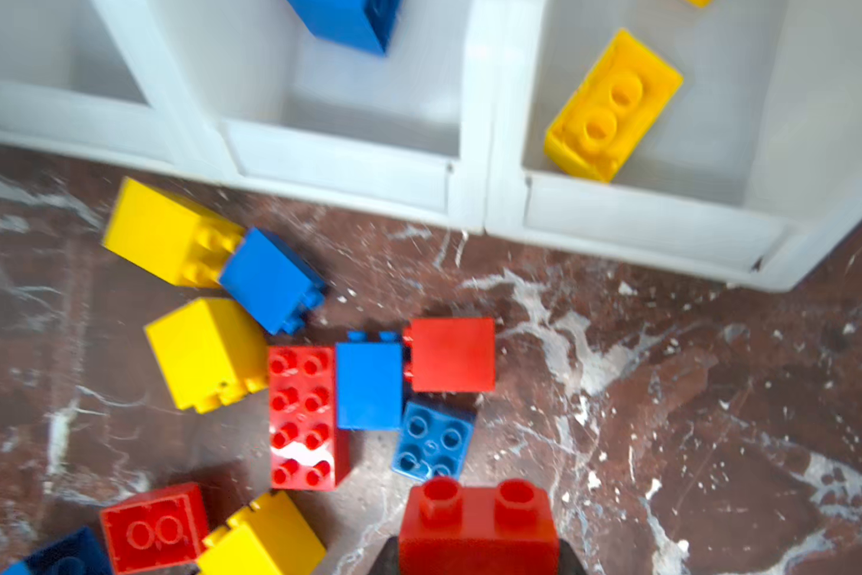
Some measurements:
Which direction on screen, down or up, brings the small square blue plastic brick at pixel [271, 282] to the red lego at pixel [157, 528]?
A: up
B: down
B
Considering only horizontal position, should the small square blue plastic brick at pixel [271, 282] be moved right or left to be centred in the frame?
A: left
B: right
B
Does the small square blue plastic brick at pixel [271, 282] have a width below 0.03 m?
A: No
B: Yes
A
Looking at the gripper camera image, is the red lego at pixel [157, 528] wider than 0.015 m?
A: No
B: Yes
B
